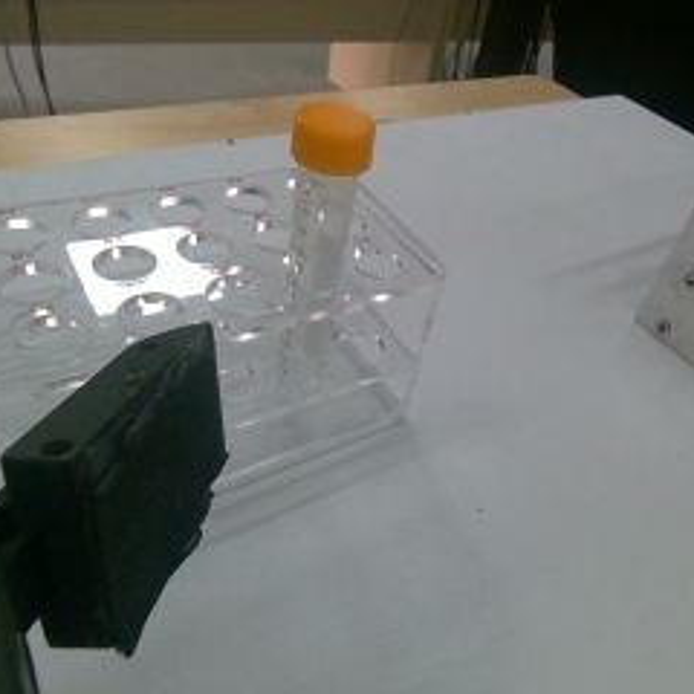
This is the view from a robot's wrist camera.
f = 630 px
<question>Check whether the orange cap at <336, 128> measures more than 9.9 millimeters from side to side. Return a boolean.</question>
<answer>True</answer>
